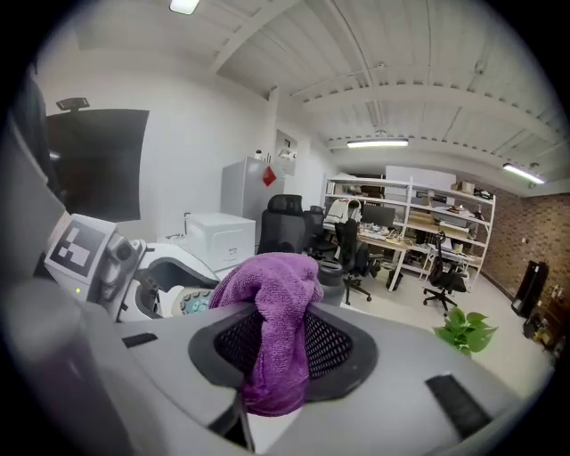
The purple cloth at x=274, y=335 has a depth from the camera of 8 centimetres.
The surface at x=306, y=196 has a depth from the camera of 266 centimetres.
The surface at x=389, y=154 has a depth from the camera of 259 centimetres.
